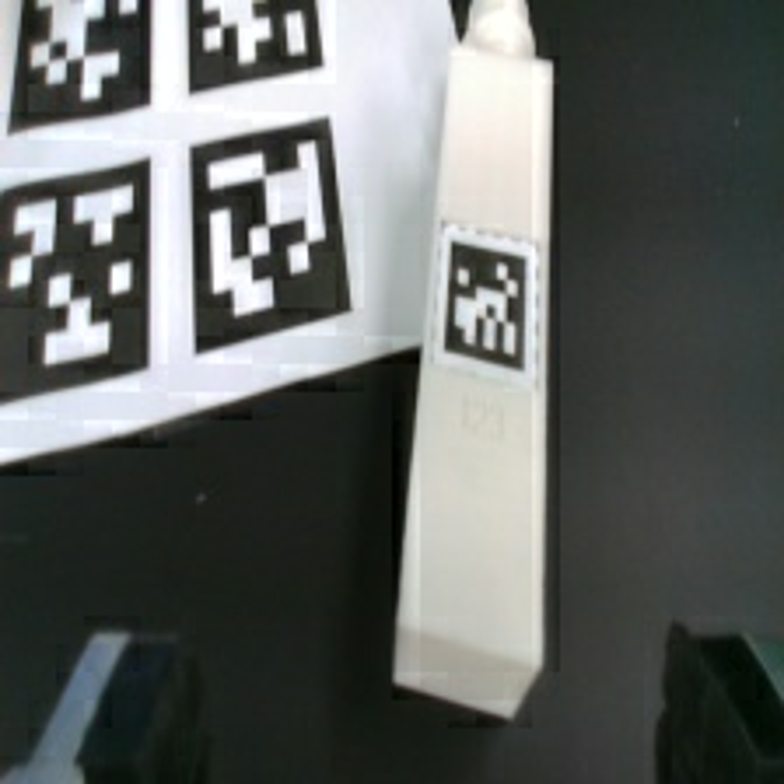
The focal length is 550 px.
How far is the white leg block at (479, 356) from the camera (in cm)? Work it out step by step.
Physical size ≈ 3.1 cm
Edges: (421, 352), (546, 361)
Size in pixels = sqrt((546 - 421)^2 + (361 - 352)^2) = 125 px
Distance = focal length * physical size / size in pixels = 550 * 3.1 / 125 = 13.6 cm
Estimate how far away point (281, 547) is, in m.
0.150
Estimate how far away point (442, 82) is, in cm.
20.3
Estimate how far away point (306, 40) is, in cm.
20.8
